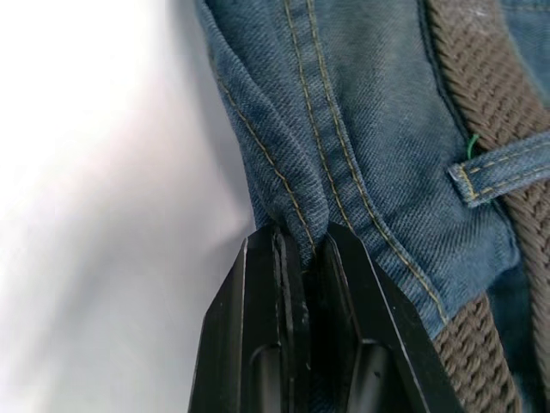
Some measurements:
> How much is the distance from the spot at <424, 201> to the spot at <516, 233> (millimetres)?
37 mm
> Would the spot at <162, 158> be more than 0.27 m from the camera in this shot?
No
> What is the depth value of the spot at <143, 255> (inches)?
4.3 in
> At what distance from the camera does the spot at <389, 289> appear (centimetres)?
6.6 cm
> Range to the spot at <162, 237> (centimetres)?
11.1 cm
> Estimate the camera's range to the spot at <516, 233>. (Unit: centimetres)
11.1 cm
